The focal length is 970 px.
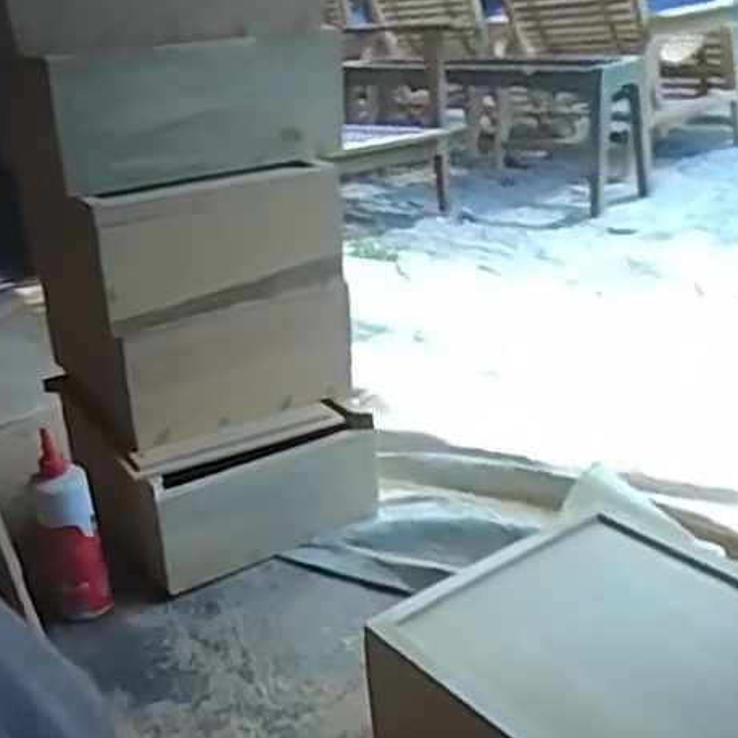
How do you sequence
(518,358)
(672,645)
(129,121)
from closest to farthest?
1. (672,645)
2. (129,121)
3. (518,358)

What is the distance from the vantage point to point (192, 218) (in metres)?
1.175

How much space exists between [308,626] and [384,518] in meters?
0.221

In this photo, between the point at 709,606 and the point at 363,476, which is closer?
the point at 709,606

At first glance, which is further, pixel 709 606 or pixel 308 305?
pixel 308 305

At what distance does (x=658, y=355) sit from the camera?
218.2 cm

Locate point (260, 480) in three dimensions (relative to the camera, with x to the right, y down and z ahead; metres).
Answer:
(-0.131, 0.132, 1.141)

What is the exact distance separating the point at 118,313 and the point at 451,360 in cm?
90.4

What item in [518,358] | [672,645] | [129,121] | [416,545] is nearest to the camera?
[672,645]

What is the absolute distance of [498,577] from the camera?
91.3cm

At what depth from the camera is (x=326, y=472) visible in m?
1.161

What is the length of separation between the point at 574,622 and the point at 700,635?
0.100 m

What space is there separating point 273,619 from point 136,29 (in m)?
0.672

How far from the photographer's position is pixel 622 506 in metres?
1.042

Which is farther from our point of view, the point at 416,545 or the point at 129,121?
the point at 416,545

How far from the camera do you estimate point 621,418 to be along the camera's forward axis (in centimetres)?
197.5

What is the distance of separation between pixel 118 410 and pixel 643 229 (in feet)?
5.393

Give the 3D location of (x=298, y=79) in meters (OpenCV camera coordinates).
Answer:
(-0.085, -0.340, 1.151)

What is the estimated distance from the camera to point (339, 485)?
46.64 inches

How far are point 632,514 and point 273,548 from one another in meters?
0.425

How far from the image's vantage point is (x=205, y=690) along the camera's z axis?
0.999 meters

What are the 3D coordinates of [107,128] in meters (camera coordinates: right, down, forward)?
(-0.296, -0.272, 1.076)

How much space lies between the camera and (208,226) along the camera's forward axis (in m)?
1.193
